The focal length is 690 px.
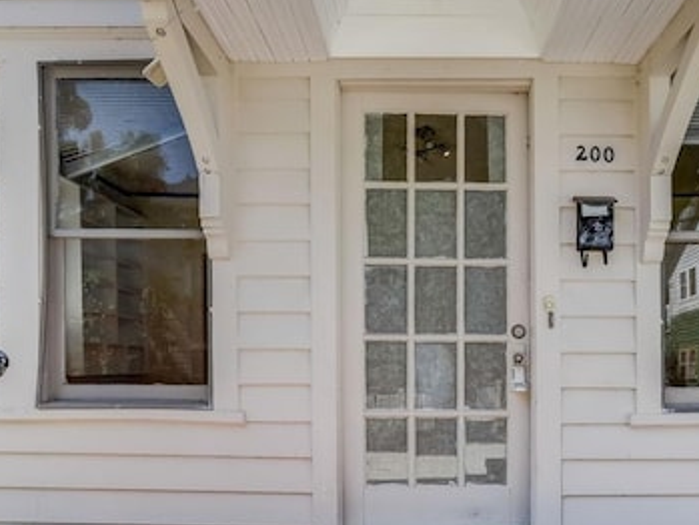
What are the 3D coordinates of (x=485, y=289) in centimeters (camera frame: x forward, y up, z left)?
(296, -12, -60)

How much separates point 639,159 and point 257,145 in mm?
1629

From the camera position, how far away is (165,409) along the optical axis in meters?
3.01

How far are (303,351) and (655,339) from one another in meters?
1.50

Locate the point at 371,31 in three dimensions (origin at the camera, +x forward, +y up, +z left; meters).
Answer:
(2.94, 0.97, -0.10)

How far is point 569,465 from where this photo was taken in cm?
277

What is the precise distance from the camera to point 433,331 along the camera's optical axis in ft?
9.78

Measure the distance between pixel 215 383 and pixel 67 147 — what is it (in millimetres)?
1222

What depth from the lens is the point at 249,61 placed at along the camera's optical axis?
9.87 feet

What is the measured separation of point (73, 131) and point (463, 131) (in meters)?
1.70

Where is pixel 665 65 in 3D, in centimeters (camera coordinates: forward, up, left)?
(264, 79, -126)

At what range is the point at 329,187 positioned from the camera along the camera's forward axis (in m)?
2.97

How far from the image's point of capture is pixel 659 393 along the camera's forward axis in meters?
2.73

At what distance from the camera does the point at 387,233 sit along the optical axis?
119 inches

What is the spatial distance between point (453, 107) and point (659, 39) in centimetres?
88

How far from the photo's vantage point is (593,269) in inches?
111

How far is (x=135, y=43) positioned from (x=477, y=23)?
1.46 meters

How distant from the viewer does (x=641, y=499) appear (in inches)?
107
